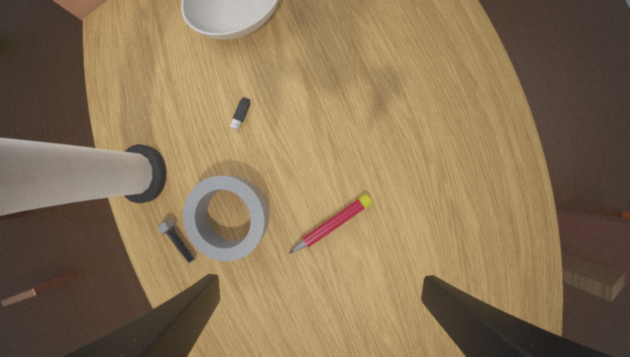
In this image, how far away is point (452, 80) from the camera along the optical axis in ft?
1.27

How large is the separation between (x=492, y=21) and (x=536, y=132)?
51.77 inches

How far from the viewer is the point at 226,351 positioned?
0.38 meters

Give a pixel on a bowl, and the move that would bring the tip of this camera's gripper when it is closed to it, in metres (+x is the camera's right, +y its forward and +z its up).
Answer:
(226, 16), offset (-0.144, 0.246, 0.314)

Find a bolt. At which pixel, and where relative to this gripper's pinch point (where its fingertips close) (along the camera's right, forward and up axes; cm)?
(175, 239), offset (-20.7, 23.3, -3.2)

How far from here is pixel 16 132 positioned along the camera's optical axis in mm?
1132

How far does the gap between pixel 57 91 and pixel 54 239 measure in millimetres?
921

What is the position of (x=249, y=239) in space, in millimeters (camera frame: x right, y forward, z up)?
(-81, 333, -76)

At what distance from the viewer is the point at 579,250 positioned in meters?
1.01

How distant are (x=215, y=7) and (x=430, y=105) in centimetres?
37.7

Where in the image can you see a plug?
(241, 112)

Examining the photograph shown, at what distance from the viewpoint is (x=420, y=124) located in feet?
1.26

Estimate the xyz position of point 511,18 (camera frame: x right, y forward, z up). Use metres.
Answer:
(1.210, 1.199, 0.981)

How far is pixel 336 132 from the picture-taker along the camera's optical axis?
0.38 metres

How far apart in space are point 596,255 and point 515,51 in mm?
1232

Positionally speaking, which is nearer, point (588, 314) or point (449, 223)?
point (449, 223)

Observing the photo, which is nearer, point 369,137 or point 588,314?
point 369,137

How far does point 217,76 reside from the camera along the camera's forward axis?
1.241ft

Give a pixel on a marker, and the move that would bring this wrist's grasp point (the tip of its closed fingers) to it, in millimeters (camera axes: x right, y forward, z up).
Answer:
(333, 223), offset (20, 239, -4)

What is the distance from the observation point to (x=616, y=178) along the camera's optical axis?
123.0 cm
